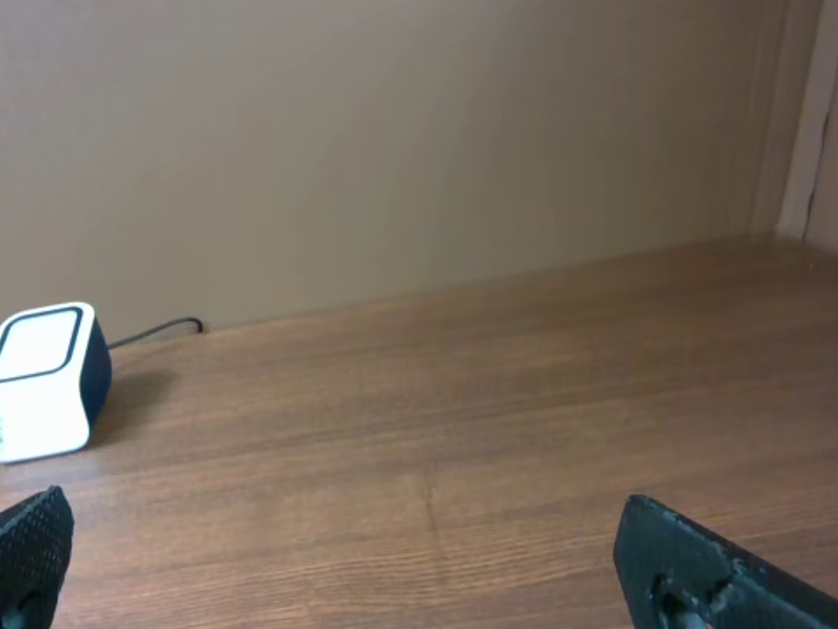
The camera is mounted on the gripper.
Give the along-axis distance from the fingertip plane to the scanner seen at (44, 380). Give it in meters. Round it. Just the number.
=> 0.31
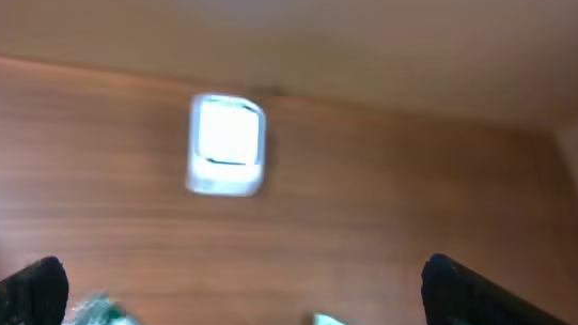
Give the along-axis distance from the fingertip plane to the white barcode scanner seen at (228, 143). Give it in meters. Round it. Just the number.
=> 0.35
